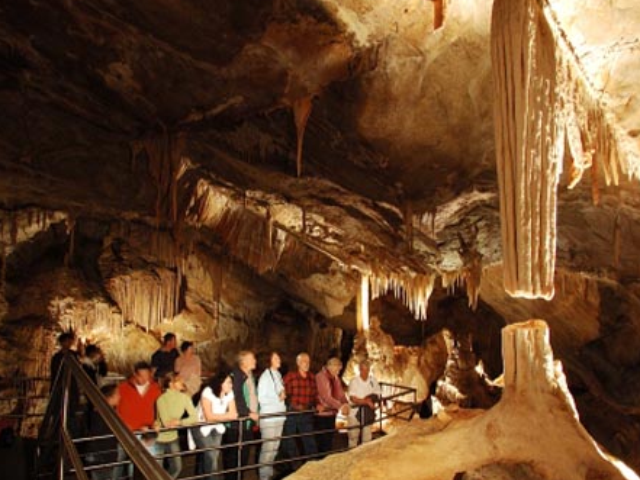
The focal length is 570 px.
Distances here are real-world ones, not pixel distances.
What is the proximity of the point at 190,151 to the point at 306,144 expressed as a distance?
1464 millimetres

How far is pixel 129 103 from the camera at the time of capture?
633 cm

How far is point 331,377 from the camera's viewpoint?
21.4ft

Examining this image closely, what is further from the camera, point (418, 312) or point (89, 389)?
point (418, 312)

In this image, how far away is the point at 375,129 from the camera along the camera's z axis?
23.5 ft

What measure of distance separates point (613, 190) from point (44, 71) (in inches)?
247

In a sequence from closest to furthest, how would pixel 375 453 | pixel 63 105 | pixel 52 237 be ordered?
pixel 375 453
pixel 63 105
pixel 52 237

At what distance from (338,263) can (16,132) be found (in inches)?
259

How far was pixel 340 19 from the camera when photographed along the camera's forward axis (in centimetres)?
534

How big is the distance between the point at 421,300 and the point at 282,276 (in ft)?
13.3

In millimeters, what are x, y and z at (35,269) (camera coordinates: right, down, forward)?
(-5556, 563, 10926)

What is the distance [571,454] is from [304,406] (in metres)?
2.88

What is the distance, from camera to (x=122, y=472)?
4950 mm

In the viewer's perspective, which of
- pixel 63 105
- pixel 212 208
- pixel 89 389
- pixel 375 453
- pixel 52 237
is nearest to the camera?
pixel 89 389

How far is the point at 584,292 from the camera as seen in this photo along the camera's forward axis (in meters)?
10.0

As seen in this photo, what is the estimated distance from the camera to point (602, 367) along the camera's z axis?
37.1 feet

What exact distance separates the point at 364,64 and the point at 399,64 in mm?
376

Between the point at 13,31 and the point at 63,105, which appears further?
the point at 63,105

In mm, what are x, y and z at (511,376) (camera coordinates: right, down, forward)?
(1627, 1163, 4972)

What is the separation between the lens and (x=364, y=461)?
4.97 m

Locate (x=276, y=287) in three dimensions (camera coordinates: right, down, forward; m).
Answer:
(-1.09, 1.17, 14.04)

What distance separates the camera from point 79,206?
9.36 metres

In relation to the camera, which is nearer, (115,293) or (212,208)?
(212,208)
